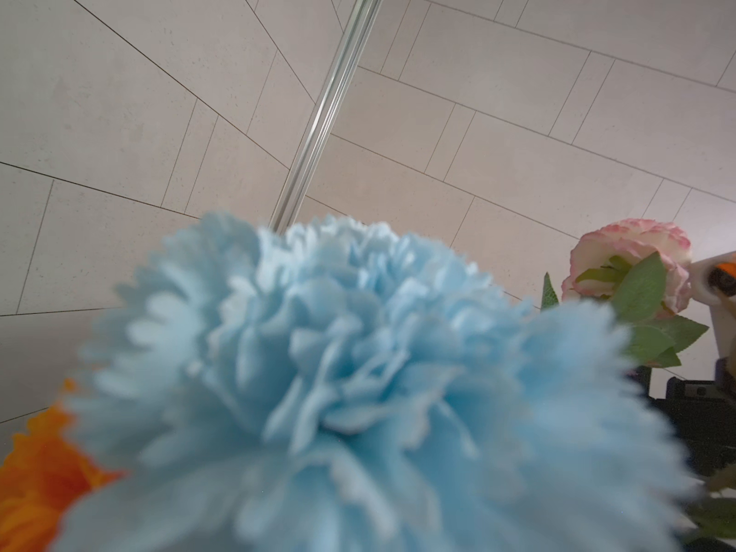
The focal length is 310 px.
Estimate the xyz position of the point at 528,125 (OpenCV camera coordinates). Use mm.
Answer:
(276, -244, 564)

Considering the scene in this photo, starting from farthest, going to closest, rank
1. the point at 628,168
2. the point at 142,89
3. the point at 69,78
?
the point at 628,168 > the point at 142,89 > the point at 69,78

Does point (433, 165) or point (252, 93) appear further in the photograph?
point (433, 165)

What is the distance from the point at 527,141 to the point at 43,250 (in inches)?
26.56

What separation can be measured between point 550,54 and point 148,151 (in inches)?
25.02

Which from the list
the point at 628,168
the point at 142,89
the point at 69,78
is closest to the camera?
the point at 69,78

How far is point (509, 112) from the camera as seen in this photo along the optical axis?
1.866ft

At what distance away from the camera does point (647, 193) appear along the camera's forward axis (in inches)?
21.02

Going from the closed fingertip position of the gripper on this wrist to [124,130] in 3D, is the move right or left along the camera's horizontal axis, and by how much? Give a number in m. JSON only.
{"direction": "left", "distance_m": 0.226}

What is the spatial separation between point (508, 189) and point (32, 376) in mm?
694

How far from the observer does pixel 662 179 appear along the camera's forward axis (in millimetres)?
531

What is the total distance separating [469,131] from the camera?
0.58m

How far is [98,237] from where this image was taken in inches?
11.59

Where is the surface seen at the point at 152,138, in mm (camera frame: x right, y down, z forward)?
(-223, -133, 307)

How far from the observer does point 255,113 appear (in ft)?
1.39

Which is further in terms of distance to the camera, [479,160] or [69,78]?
[479,160]

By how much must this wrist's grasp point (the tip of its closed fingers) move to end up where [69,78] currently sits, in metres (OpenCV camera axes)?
(-0.232, -0.201, 0.140)

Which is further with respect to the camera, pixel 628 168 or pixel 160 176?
pixel 628 168

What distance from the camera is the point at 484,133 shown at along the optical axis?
57.6 centimetres

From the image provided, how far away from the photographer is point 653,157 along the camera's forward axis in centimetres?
53.2

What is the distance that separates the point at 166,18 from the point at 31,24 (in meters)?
0.11

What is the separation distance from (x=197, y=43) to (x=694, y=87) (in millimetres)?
716

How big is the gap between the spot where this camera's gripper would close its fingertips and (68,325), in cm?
37.1

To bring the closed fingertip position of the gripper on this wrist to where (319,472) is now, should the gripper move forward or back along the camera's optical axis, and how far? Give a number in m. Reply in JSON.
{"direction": "back", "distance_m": 0.044}

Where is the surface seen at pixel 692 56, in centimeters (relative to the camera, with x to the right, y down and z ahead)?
(50.2, -31.8, 52.4)

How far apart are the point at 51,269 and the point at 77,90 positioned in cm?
15.1

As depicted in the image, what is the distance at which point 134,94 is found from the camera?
0.912 ft
